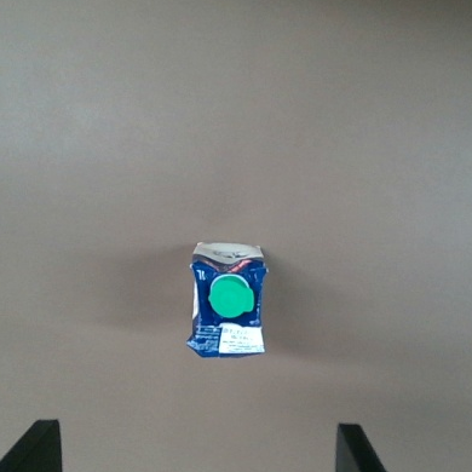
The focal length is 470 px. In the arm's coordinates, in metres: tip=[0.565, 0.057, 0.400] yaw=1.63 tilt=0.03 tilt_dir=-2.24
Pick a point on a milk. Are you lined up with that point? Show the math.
Milk: pixel (229, 317)
Spot straight below the gripper: (223, 315)
Offset right in the picture ≈ 0.004 m
Offset up in the picture ≈ -0.002 m
Picture right, in the arm's axes = (cos(yaw), sin(yaw)) = (cos(1.63), sin(1.63)) = (-0.059, 0.998)
Picture up, in the arm's axes = (-sin(yaw), cos(yaw)) = (-0.998, -0.059)
Move = offset right * picture right + offset up * picture up = 0.004 * (-0.059, 0.998) + (-0.002) * (-0.998, -0.059) = (0.002, 0.004) m
New position = tip + move = (0.565, 0.057) + (0.002, 0.004) = (0.567, 0.061) m
Distance to move = sqrt(0.002^2 + 0.004^2) = 0.004 m
Lined up (within 0.02 m)? 0.004 < 0.02, so yes
